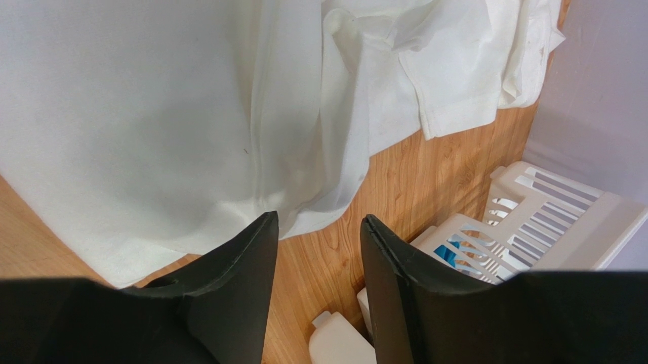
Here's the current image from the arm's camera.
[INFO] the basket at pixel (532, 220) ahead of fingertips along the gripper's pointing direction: 11.2 centimeters.
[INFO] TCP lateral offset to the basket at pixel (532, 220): Right 23.4 centimeters.
